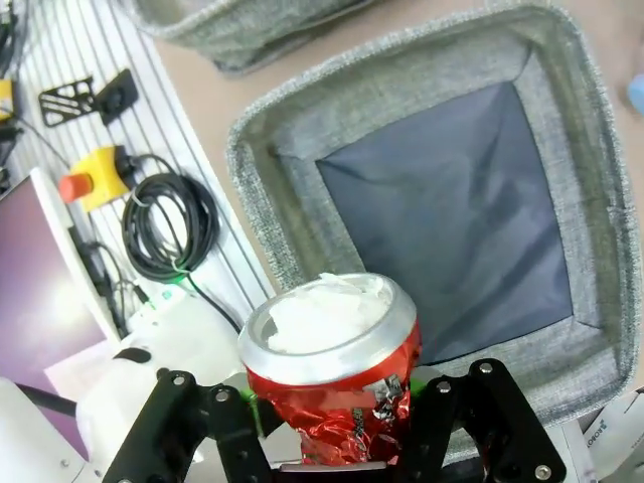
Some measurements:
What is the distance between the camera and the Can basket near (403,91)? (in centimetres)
The depth is 23.5cm.
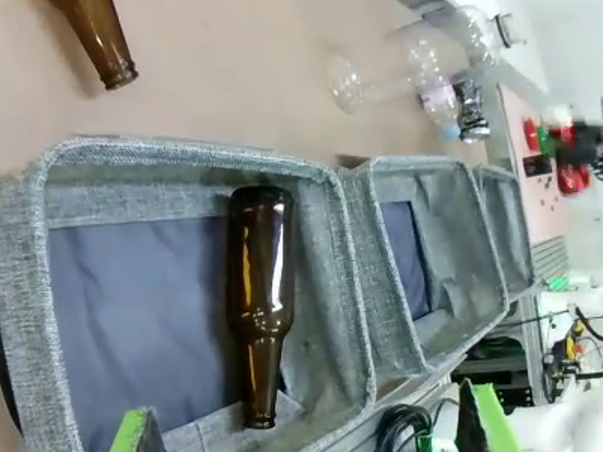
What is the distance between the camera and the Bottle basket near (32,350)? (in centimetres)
The depth is 25.1cm.
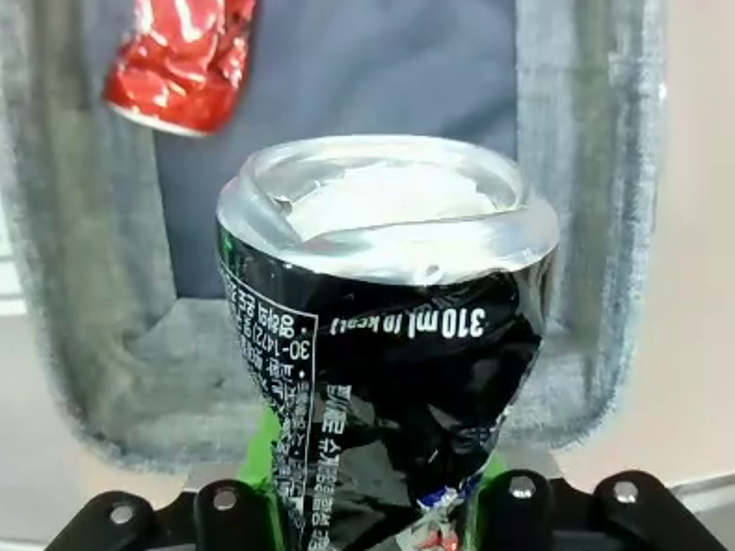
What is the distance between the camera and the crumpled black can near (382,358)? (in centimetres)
The depth is 9.4cm.
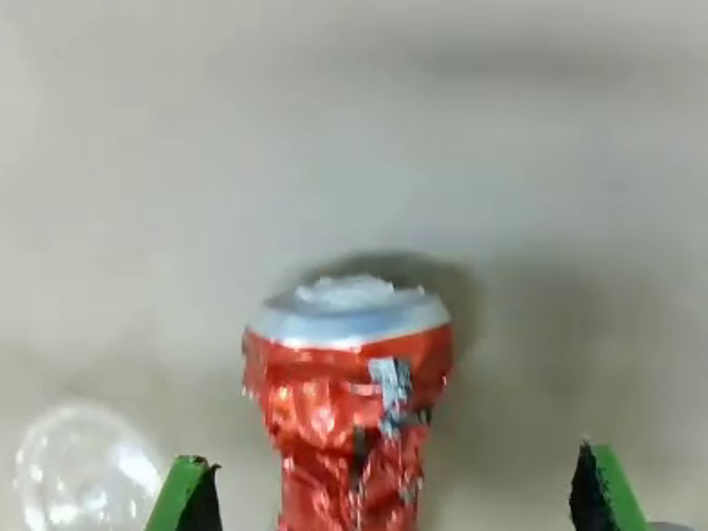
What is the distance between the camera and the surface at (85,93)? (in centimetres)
The depth is 21.1cm.
